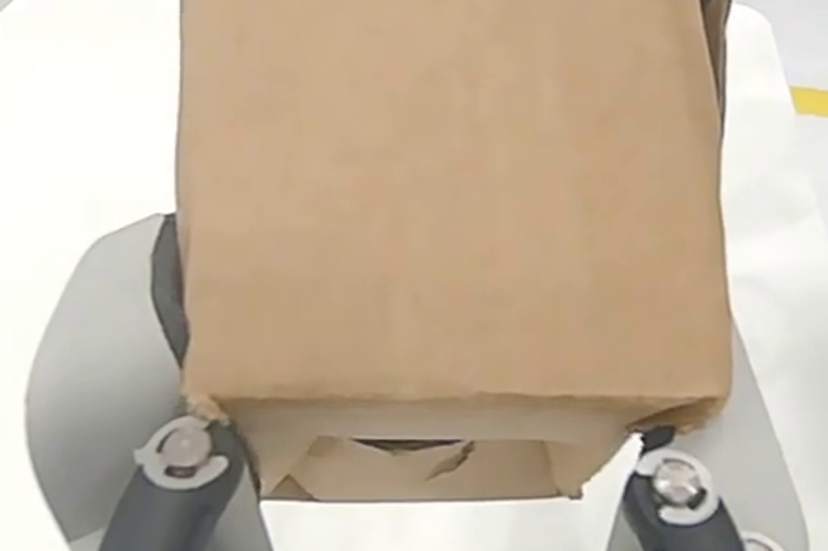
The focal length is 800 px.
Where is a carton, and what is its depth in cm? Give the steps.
Position in the image: (445, 152)
Edges: (177, 195), (720, 195)
Apparent span = 720 − 177 = 543 px
Actual span ≈ 7.1 cm
Distance = focal length × actual span ÷ apparent span = 800 × 7.1 ÷ 543 = 10.5 cm
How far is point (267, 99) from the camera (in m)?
0.10
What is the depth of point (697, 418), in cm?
10.4
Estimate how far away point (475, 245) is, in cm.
10.2
